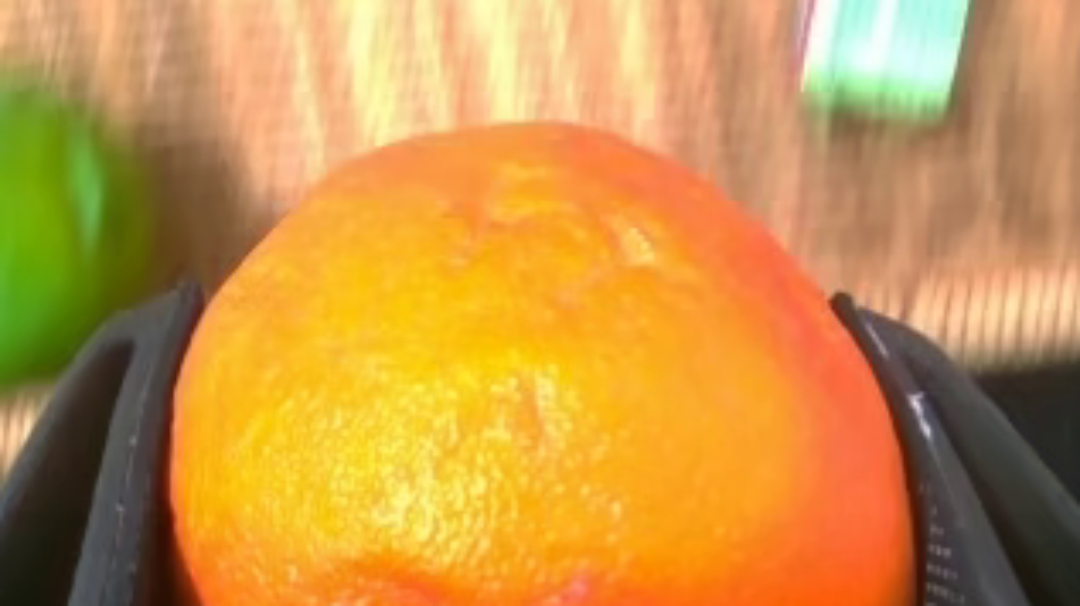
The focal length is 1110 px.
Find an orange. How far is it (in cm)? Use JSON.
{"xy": [546, 525], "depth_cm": 7.6}
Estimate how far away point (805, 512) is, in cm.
8.2
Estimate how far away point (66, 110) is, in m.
0.21
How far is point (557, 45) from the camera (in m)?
0.24
